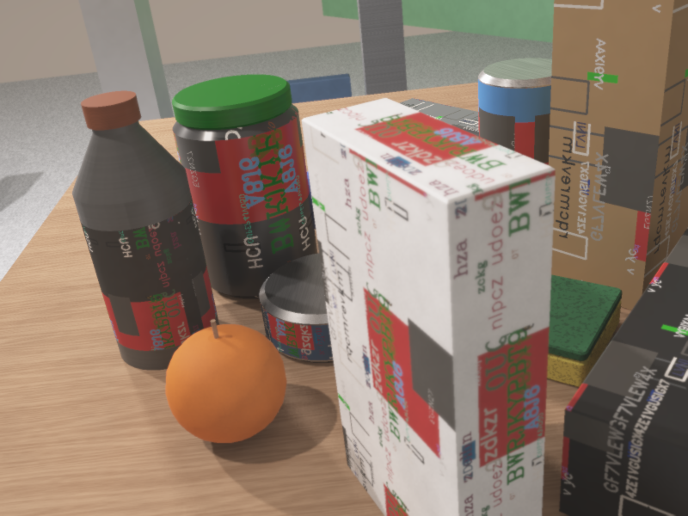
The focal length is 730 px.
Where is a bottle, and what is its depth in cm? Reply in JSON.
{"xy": [141, 234], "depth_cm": 40.8}
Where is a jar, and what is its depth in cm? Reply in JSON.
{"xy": [245, 178], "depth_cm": 46.6}
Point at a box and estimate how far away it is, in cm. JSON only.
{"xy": [434, 308], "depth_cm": 22.4}
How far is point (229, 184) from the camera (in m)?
0.467
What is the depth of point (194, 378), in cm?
35.7
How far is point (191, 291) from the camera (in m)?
0.440
